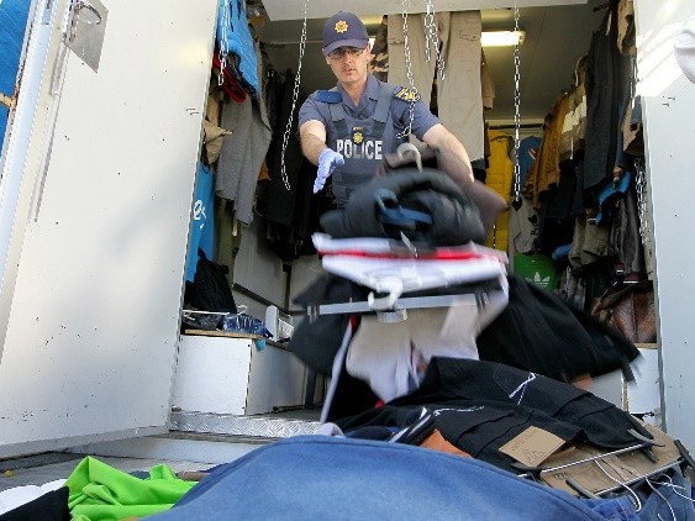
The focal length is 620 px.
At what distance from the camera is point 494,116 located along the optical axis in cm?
499

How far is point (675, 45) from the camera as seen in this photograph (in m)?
1.39

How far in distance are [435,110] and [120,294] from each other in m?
2.32

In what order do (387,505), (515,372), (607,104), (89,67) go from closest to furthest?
(387,505) → (515,372) → (89,67) → (607,104)

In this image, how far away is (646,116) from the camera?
2481mm

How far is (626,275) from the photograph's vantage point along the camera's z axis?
309 centimetres

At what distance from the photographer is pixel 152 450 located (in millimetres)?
2321

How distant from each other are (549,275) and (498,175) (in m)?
0.79

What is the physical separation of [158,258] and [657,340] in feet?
6.11

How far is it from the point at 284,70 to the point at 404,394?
3.97 m

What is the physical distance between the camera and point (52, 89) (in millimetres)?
1579

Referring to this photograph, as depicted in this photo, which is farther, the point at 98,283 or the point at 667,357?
the point at 667,357

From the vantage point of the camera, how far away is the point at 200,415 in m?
2.38

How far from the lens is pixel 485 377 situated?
36.2 inches

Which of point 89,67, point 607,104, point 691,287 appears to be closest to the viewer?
point 89,67

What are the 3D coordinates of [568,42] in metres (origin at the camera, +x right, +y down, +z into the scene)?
(1.43, -1.41, 4.03)

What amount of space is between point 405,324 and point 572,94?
3383mm

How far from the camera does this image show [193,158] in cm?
250

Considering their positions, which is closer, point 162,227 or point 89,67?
point 89,67

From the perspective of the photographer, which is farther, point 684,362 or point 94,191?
point 684,362

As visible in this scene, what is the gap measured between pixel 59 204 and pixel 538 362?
50.7 inches

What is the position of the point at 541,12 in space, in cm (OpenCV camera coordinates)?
(115, -147, 369)

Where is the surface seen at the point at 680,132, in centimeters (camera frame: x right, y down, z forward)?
(121, -46, 226)
